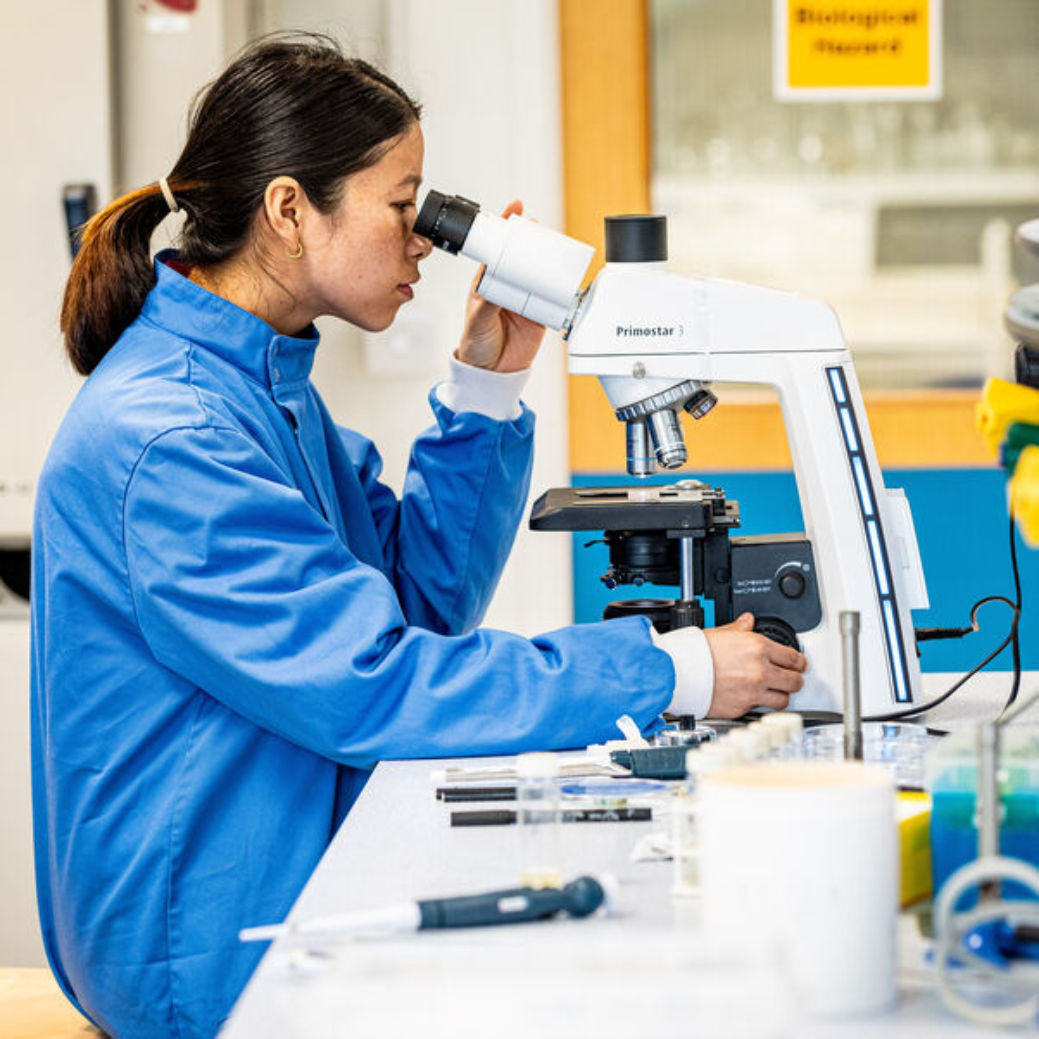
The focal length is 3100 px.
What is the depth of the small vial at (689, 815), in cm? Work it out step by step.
Endpoints: (711, 741), (675, 895)
Physical size ≈ 9.4 cm
Apparent size = √((711 − 675)² + (895 − 741)²) = 158 px
Depth = focal length × physical size / apparent size = 3100 × 9.4 / 158 = 184.4 cm
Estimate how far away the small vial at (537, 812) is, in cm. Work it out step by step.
Endpoints: (536, 753), (542, 886)
Physical size ≈ 8.1 cm
Apparent size = √((542 − 536)² + (886 − 753)²) = 133 px
Depth = focal length × physical size / apparent size = 3100 × 8.1 / 133 = 188.8 cm
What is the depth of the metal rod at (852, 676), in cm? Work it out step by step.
Endpoints: (849, 610), (853, 761)
Physical size ≈ 9.3 cm
Apparent size = √((853 − 849)² + (761 − 610)²) = 151 px
Depth = focal length × physical size / apparent size = 3100 × 9.3 / 151 = 190.9 cm
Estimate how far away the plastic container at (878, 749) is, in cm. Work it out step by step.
Endpoints: (800, 740), (927, 759)
Physical size ≈ 8.6 cm
Apparent size = √((927 − 800)² + (759 − 740)²) = 128 px
Depth = focal length × physical size / apparent size = 3100 × 8.6 / 128 = 208.3 cm
